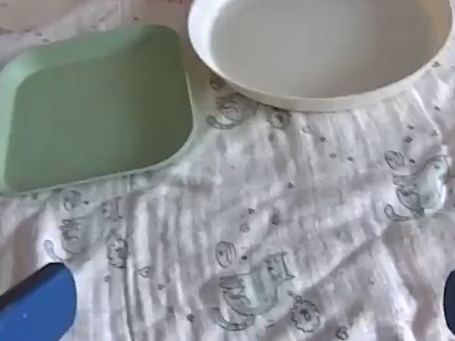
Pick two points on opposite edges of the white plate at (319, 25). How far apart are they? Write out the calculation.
Actual size: about 18.8 cm
Edges: (188, 26), (451, 26)
Apparent size = 451 - 188 = 263 px
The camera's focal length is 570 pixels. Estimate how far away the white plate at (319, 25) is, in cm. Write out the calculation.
Depth = focal length * actual size / apparent size = 570 * 18.8 / 263 = 40.7 cm
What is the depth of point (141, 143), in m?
0.355
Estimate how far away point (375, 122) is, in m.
0.347
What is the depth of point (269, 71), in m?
0.389
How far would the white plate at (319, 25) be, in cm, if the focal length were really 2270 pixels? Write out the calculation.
Depth = focal length * actual size / apparent size = 2270 * 18.8 / 263 = 162.3 cm
